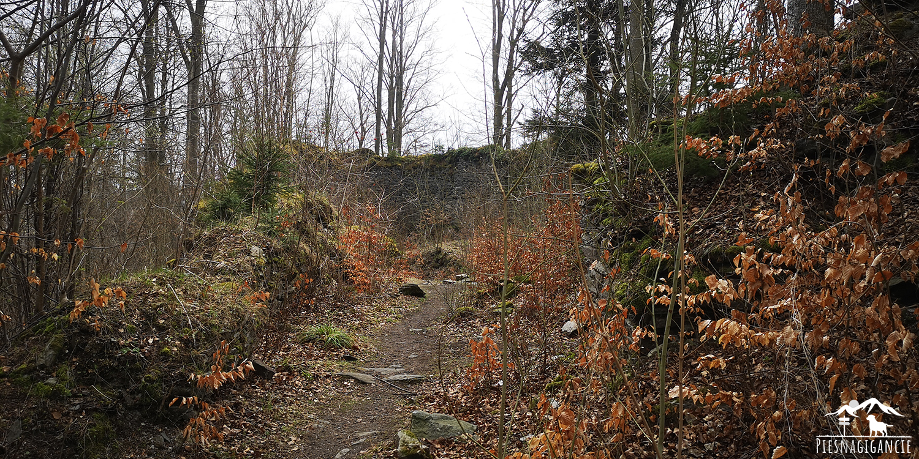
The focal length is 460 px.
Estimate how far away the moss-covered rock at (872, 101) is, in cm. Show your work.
Edge pixels: (855, 112), (886, 92)
Real size ≈ 33.0 cm
Apparent size = √((886 − 855)² + (112 − 92)²) = 37 px
Distance from the camera = focal length × real size ÷ apparent size = 460 × 33.0 ÷ 37 = 410.3 cm
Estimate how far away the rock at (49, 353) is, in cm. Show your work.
Edge pixels: (59, 342), (39, 367)
Real size ≈ 25.2 cm
Apparent size = √((59 − 39)² + (367 − 342)²) = 32 px
Distance from the camera = focal length × real size ÷ apparent size = 460 × 25.2 ÷ 32 = 362.2 cm
